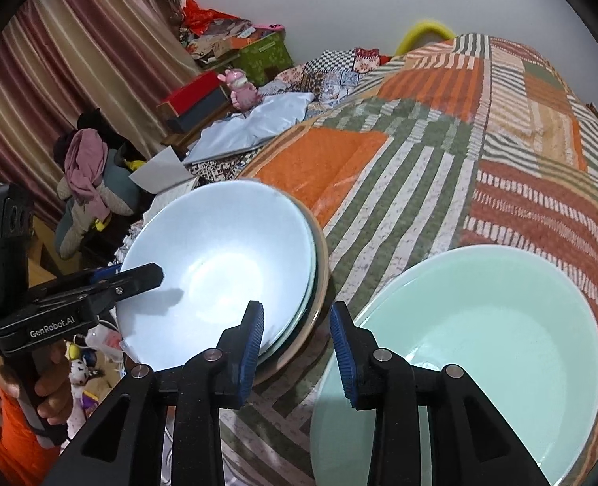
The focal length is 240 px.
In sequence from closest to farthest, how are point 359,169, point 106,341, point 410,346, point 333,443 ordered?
point 333,443 → point 410,346 → point 359,169 → point 106,341

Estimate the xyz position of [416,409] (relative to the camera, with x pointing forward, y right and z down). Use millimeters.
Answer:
(50, 33, 45)

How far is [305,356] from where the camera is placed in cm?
14.9

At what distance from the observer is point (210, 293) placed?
0.18 metres

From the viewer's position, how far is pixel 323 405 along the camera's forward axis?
104 millimetres

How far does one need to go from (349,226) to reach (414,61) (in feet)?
1.72

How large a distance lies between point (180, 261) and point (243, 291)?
0.06 meters

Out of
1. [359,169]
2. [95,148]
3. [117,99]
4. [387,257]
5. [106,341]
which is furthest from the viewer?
[117,99]

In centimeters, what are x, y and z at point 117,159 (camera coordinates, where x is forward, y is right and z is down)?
(85.2, -83.4, -39.2)

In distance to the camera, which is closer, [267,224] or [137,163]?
[267,224]

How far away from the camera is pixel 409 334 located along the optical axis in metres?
0.12

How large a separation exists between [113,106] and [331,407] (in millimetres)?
1718

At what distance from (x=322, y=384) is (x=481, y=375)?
0.09m

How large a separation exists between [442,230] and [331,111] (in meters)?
0.27

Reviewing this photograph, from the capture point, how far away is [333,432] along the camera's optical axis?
9.6cm

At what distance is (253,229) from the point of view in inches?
7.07

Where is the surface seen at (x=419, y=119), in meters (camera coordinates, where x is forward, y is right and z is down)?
(0.258, 0.155, -0.159)

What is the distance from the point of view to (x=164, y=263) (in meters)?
0.18

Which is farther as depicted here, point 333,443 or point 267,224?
point 267,224

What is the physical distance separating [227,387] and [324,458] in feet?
0.25

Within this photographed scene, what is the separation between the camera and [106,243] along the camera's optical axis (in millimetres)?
911

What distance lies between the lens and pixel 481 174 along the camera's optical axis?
0.586ft

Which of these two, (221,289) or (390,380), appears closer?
(390,380)
